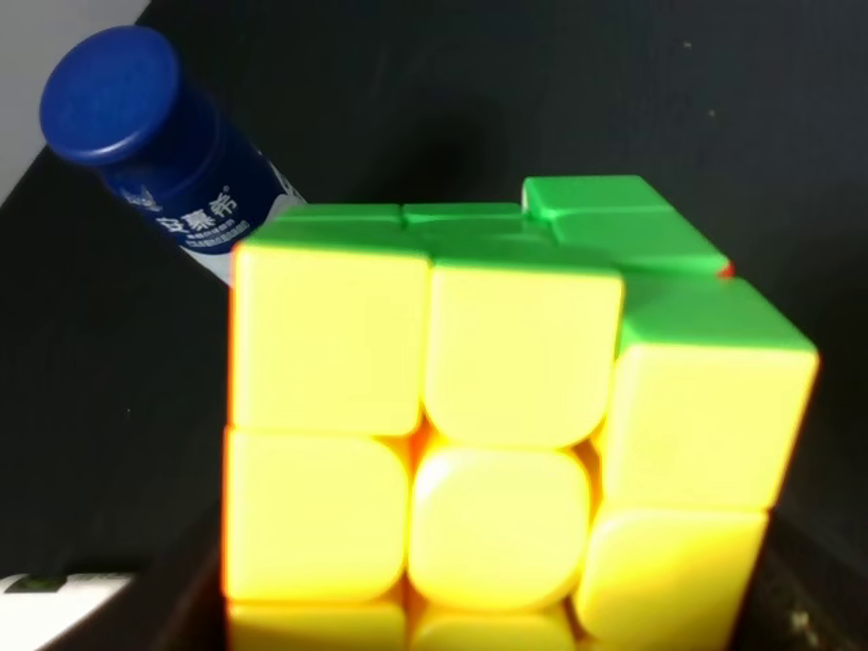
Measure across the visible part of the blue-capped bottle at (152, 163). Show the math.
Physical span ~ 4.5 cm
Edge pixels: (121, 197), (210, 100)
Span in pixels = sqrt((210 - 121)**2 + (197 - 100)**2) = 132 px
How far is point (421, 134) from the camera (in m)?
0.440
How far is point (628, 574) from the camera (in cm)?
8.8
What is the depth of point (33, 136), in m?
0.517
